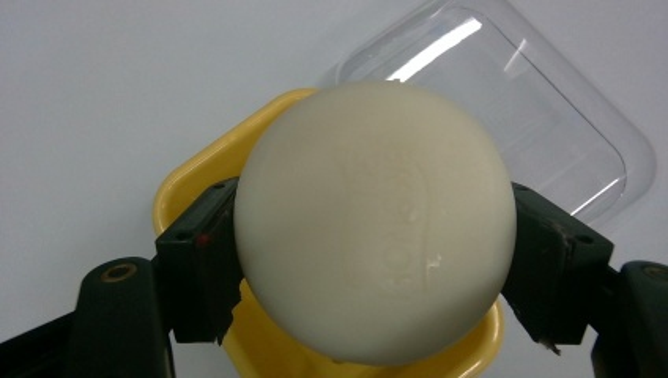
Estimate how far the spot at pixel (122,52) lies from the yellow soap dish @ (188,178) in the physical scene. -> 115 millimeters
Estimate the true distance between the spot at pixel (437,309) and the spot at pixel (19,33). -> 278 millimeters
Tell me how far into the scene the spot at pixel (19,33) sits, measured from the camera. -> 206 millimeters
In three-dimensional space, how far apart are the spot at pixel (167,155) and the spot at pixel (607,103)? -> 226 millimeters
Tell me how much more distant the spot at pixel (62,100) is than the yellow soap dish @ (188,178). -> 57 millimeters
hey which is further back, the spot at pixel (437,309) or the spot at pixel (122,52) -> the spot at pixel (122,52)
